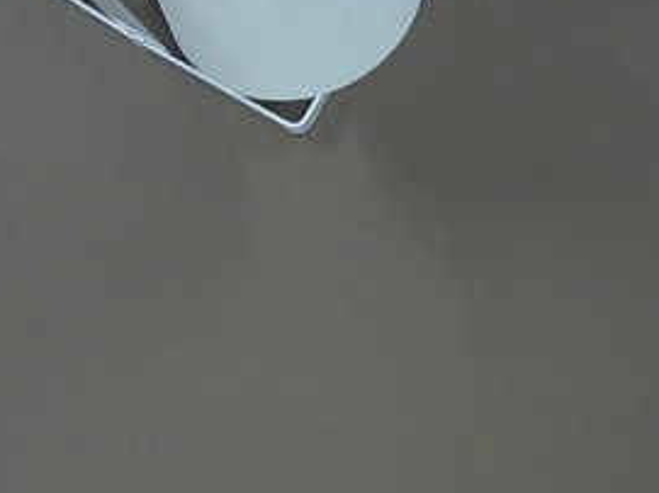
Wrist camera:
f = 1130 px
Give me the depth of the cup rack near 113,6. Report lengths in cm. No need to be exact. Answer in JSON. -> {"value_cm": 35}
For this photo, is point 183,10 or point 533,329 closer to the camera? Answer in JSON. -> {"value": "point 183,10"}
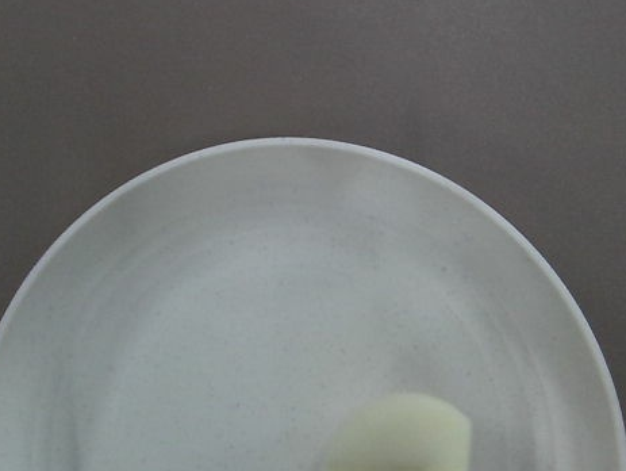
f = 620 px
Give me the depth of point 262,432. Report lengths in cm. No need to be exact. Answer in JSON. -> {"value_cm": 21}
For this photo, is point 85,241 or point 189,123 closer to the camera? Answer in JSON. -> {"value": "point 85,241"}
